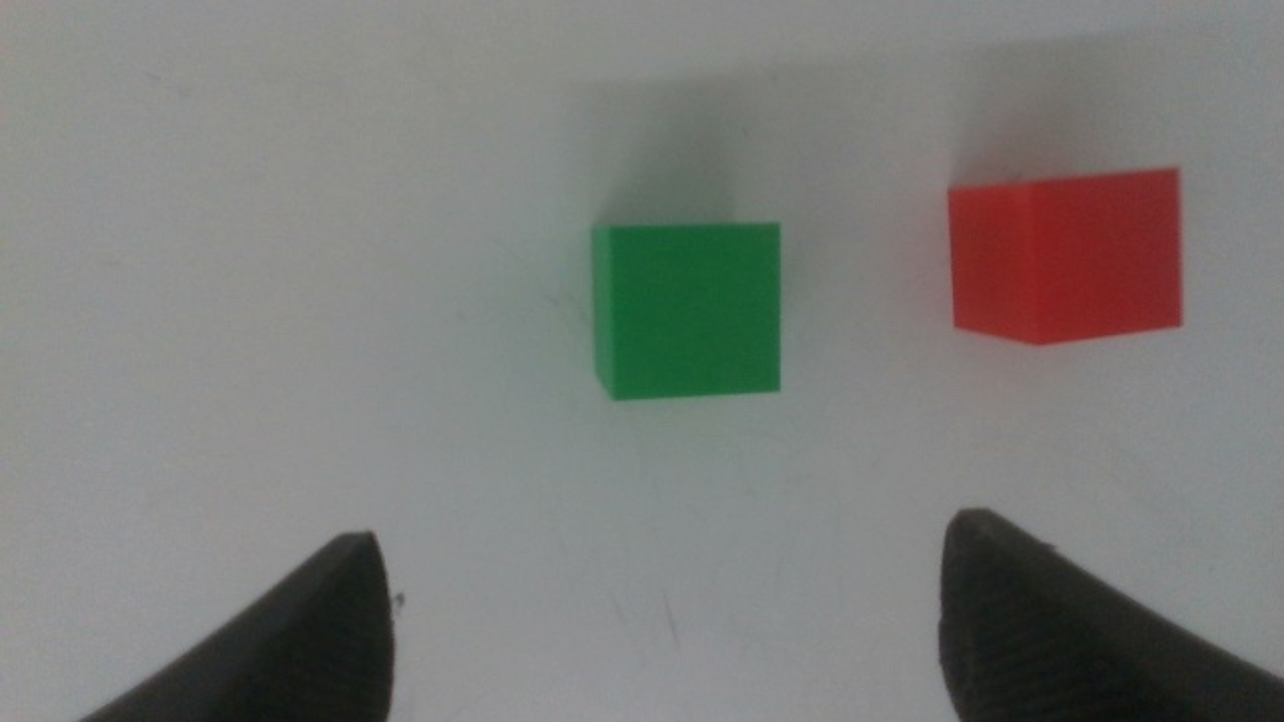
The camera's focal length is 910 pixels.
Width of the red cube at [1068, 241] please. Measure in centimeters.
4.6 centimeters

